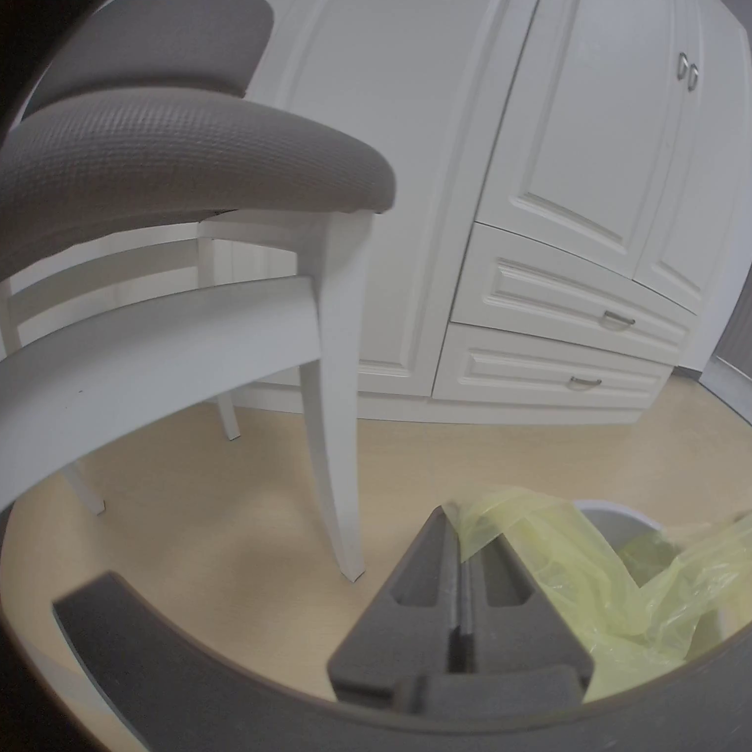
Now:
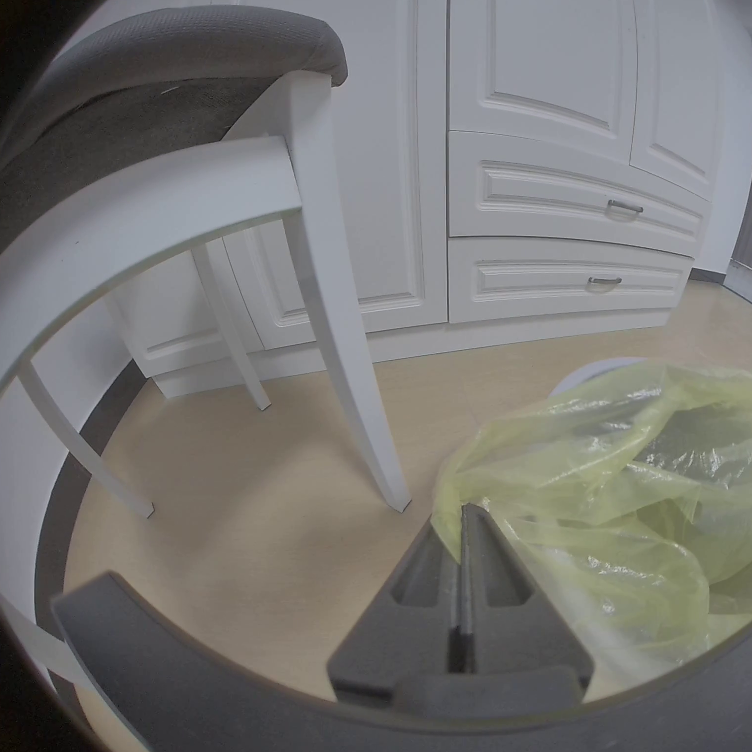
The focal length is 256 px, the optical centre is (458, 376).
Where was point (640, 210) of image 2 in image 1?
[633, 322]
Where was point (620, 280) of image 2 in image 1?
[600, 381]
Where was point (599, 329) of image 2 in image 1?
[572, 422]
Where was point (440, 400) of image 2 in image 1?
[408, 474]
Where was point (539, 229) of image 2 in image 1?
[535, 329]
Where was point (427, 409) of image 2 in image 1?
[393, 481]
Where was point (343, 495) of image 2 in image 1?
[298, 552]
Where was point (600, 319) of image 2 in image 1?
[575, 414]
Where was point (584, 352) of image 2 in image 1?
[553, 444]
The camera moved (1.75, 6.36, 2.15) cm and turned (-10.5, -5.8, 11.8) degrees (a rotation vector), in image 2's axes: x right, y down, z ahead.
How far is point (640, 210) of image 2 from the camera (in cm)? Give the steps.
Match in image 1: (633, 322)
Lens distortion: too large to triangulate
Depth by eye ≈ 44.2 cm
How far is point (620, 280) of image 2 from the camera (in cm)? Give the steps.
Match in image 1: (600, 381)
Lens distortion: too large to triangulate
Depth by eye ≈ 56.4 cm
